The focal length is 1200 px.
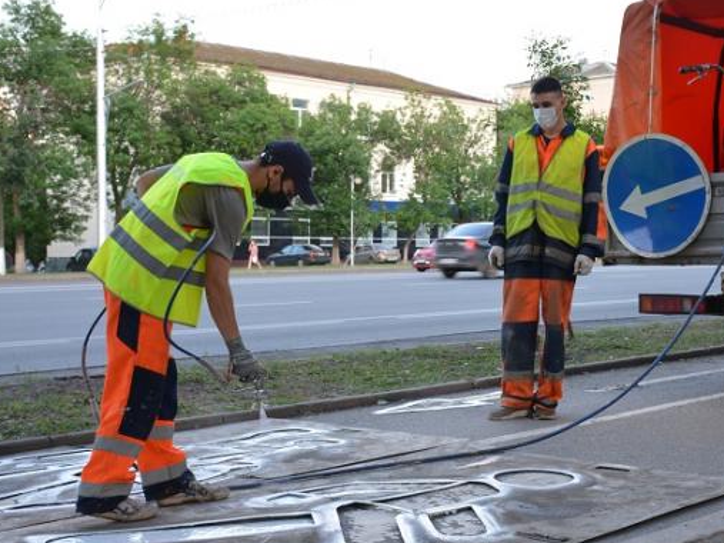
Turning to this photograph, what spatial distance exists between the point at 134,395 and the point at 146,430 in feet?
0.52

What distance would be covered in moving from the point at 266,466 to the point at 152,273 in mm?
1599

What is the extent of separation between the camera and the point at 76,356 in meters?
12.3

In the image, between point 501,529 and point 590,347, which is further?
point 590,347

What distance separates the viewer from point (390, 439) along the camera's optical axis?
690 centimetres

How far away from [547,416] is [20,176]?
39.2 metres

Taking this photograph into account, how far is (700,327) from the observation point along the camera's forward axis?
13903 mm

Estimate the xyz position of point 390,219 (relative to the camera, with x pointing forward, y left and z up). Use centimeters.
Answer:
(6065, -146, 262)

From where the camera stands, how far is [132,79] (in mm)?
46572

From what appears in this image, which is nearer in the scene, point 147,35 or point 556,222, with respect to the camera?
point 556,222

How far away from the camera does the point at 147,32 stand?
47106mm

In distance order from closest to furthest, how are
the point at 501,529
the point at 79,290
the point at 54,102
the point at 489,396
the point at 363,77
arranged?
the point at 501,529, the point at 489,396, the point at 79,290, the point at 54,102, the point at 363,77

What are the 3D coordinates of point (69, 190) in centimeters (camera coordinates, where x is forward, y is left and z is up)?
(4849, 1143, 315)

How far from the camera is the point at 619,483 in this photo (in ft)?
18.2

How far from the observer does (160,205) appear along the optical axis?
500 centimetres

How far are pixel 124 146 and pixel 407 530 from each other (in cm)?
4301

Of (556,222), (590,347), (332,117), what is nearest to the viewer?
(556,222)

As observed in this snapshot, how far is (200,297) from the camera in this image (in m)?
5.07

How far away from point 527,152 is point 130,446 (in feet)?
12.4

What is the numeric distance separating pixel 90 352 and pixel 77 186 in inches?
1483

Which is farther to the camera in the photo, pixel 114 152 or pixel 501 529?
pixel 114 152

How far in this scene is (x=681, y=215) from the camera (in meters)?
8.28

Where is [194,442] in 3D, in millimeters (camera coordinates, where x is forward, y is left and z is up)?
(7011, 957, -985)
